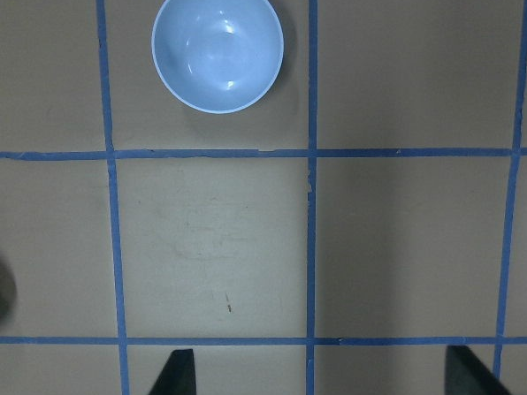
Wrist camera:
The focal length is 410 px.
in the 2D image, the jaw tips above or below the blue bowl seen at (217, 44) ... below
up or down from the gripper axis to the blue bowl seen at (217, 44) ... up
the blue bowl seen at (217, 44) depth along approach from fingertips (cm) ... 32
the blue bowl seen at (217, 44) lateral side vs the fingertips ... left
